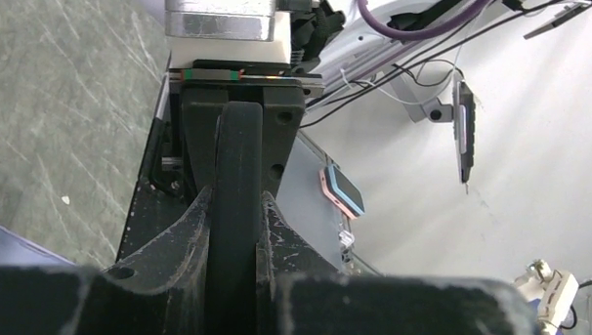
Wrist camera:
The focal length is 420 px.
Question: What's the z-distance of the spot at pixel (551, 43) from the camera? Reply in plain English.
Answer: The spot at pixel (551, 43) sits 104.1 cm from the camera.

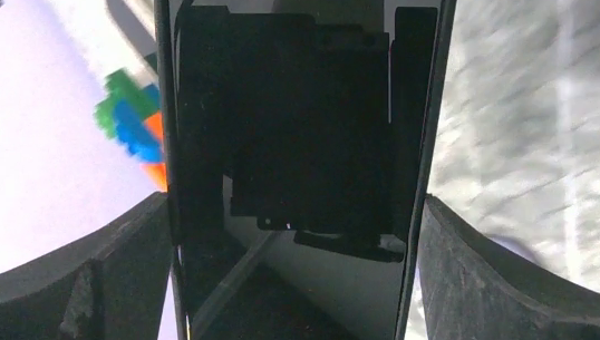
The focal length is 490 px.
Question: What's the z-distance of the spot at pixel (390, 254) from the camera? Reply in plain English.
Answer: The spot at pixel (390, 254) sits 14.3 cm from the camera.

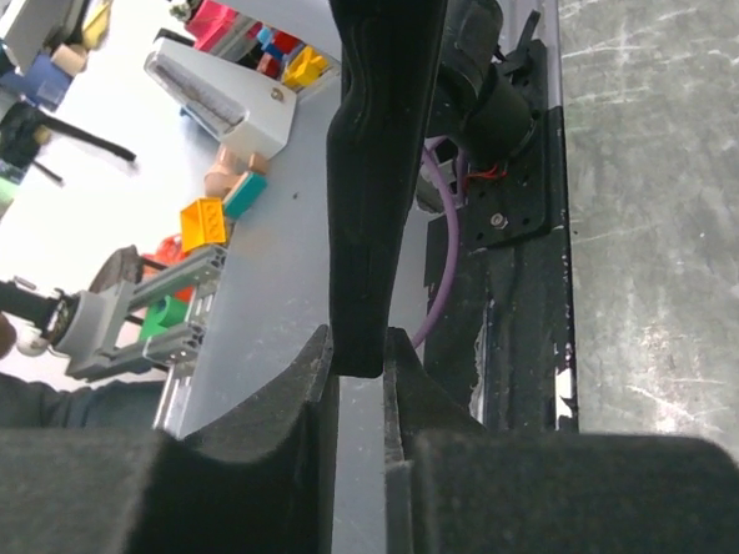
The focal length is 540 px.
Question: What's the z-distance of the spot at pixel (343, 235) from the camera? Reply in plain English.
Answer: The spot at pixel (343, 235) sits 8.9 cm from the camera.

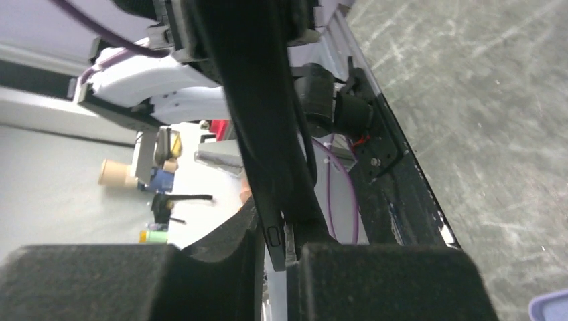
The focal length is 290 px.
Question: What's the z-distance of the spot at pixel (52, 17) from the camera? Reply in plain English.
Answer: The spot at pixel (52, 17) sits 54.1 cm from the camera.

